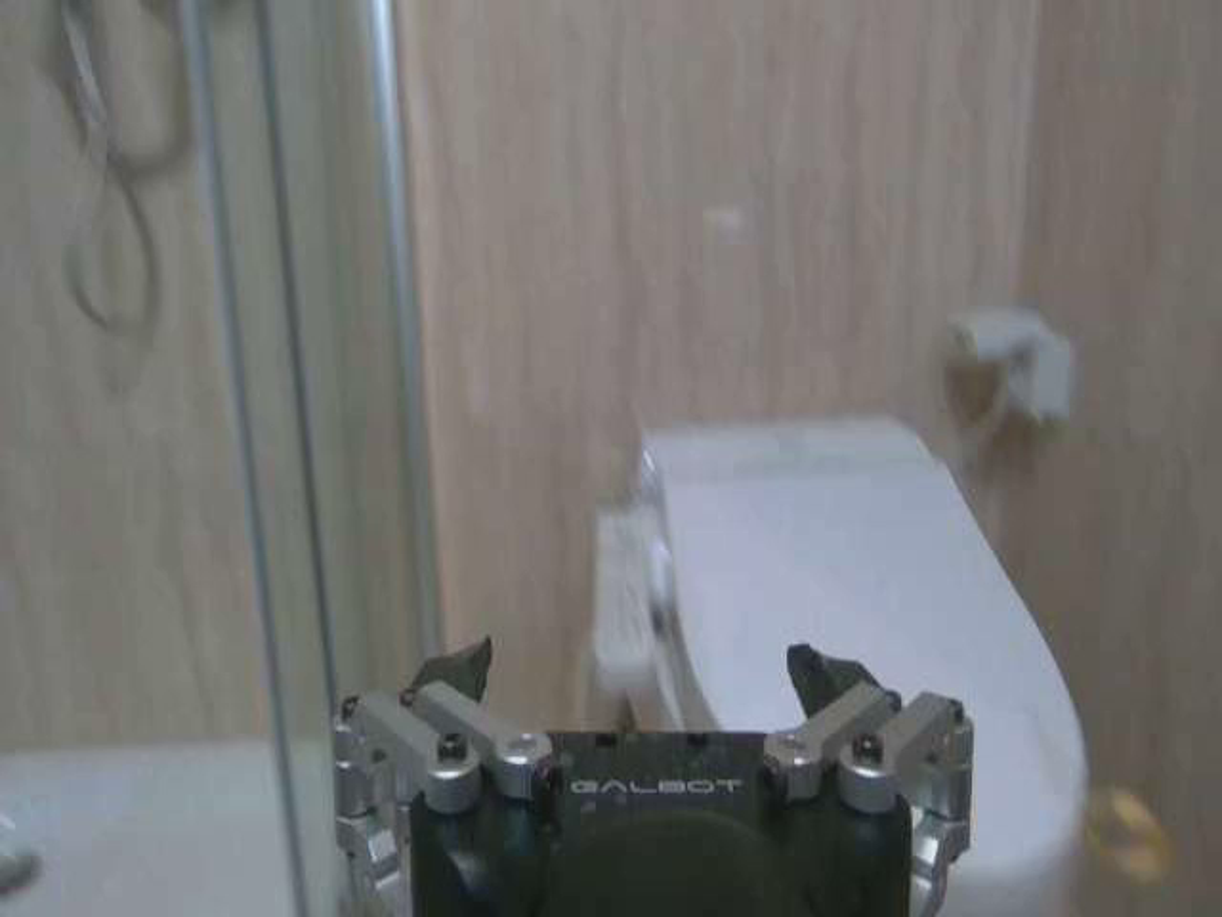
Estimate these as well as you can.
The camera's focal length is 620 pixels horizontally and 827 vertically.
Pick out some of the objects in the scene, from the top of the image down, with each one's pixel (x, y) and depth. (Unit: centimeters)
- glass shower door: [289, 222], 67.8 cm
- white electrical plug: [1037, 363], 97.4 cm
- white toilet: [736, 547], 74.5 cm
- white bathtub: [176, 830], 99.8 cm

